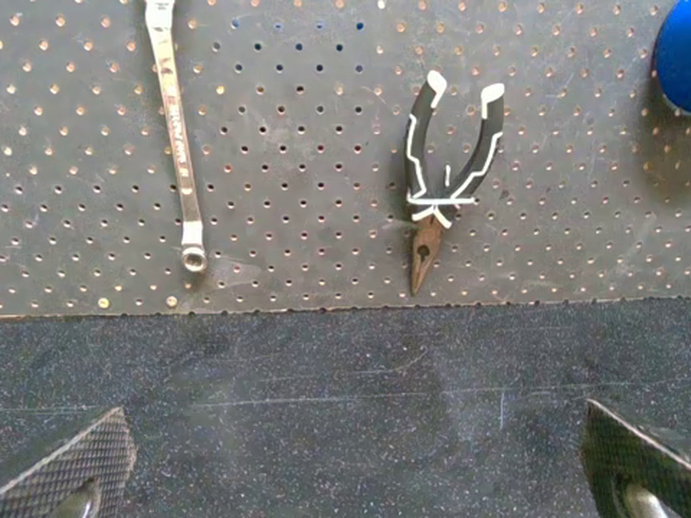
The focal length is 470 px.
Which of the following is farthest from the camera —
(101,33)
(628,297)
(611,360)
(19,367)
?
(628,297)

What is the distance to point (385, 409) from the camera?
0.290 metres

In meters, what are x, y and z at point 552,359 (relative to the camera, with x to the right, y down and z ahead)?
(0.148, 0.072, 0.333)

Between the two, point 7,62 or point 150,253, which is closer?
point 7,62

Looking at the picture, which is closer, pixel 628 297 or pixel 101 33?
pixel 101 33

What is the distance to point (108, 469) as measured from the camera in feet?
0.302

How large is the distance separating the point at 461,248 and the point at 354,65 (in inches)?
6.18

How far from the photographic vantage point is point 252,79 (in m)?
0.300

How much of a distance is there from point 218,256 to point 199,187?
54mm

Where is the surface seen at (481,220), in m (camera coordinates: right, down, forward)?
(0.104, -0.029, 0.355)

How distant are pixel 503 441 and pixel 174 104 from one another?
286 millimetres

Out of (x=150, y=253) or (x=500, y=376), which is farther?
(x=150, y=253)

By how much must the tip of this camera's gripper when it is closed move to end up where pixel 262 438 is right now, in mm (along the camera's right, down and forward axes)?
(-48, 68, 174)

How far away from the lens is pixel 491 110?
0.309m

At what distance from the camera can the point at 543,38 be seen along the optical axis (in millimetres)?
304

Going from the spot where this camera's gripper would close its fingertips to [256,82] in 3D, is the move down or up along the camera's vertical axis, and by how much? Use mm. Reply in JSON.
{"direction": "up", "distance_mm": 150}

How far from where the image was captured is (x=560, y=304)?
389mm

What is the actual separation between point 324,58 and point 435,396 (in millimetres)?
229

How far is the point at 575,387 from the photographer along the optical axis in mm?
310

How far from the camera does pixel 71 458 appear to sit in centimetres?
8.1

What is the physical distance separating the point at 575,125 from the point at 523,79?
53 mm

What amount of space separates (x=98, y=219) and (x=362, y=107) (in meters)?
0.202

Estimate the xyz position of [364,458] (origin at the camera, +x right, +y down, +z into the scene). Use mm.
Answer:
(11, 112, 261)

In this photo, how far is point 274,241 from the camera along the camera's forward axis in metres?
0.349

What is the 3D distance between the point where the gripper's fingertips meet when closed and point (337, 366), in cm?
22.9

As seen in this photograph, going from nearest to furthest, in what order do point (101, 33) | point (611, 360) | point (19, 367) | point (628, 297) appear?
point (101, 33) → point (19, 367) → point (611, 360) → point (628, 297)

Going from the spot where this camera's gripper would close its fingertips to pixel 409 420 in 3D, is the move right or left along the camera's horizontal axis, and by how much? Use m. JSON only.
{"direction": "right", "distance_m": 0.039}
